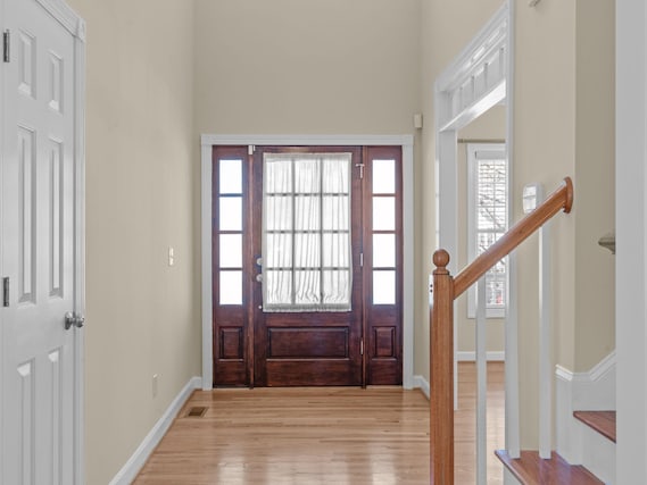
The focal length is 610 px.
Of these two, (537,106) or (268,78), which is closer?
(537,106)

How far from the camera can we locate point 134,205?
336cm

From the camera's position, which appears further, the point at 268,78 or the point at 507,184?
the point at 268,78

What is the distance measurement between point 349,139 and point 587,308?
3.32 m

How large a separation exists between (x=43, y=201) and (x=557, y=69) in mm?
2044

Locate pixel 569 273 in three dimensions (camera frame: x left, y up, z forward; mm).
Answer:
(-948, -119, 2388)

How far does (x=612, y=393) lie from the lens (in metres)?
2.34

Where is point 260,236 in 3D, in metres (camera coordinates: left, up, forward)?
(0.55, 0.05, 5.34)

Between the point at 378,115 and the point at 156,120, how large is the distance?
217 cm

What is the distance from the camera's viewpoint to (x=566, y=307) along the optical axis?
7.89 ft

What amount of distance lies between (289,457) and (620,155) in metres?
3.04

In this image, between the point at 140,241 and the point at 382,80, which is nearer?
the point at 140,241

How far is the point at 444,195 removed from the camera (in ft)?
15.4

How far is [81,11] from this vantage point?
8.14 ft

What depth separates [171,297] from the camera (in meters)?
4.37

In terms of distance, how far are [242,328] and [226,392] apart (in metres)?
0.56

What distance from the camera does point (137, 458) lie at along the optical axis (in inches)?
131

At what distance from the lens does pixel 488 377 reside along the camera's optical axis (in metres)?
5.76

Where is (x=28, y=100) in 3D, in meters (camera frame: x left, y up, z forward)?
(0.97, 0.47, 1.98)

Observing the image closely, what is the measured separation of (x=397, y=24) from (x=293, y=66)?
0.98 m

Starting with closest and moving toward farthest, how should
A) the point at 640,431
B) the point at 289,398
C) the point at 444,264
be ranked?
the point at 640,431 < the point at 444,264 < the point at 289,398

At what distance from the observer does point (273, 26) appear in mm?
5385

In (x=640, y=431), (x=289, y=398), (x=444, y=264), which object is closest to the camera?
(x=640, y=431)
